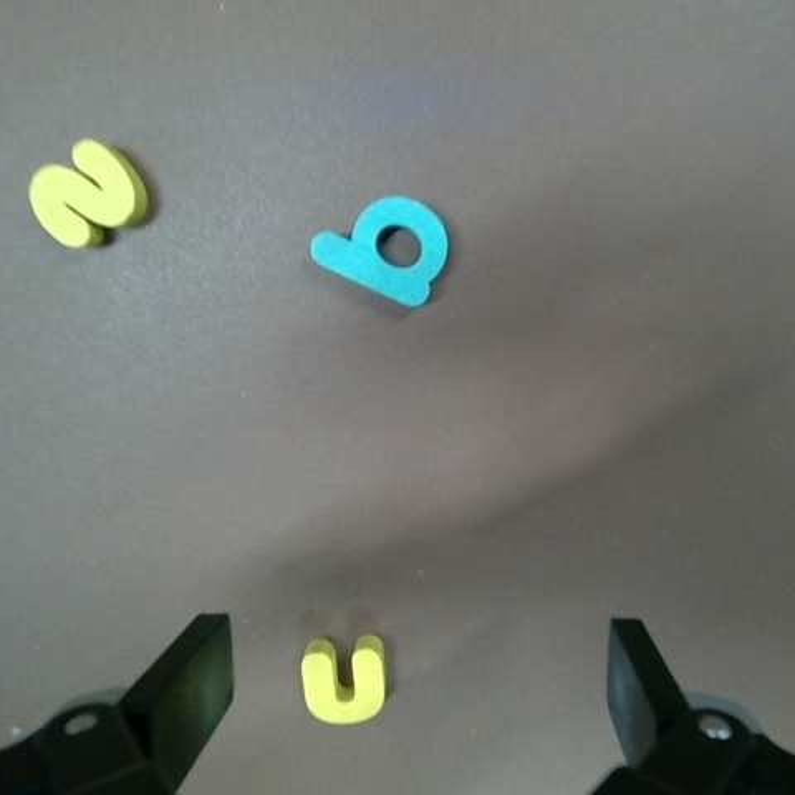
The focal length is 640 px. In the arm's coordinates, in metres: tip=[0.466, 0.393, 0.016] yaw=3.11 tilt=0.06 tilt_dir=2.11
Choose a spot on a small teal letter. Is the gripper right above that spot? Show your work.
Small teal letter: pixel (355, 257)
Spot straight below the gripper: (427, 589)
Error right in the image ≈ -0.015 m
Error up in the image ≈ 0.096 m
Image right, in the arm's axes = (cos(yaw), sin(yaw)) = (cos(3.11), sin(3.11)) = (-1.000, 0.032)
Image up, in the arm's axes = (-sin(yaw), cos(yaw)) = (-0.032, -1.000)
Move = error right × image right + error up × image up = -0.015 × (-1.000, 0.032) + 0.096 × (-0.032, -1.000) = (0.012, -0.096) m
New position = tip + move = (0.466, 0.393) + (0.012, -0.096) = (0.478, 0.297) m
Distance to move = √(0.012² + (-0.096)²) = 0.097 m
Lined up (within 0.02 m)? 0.097 ≥ 0.02, so no
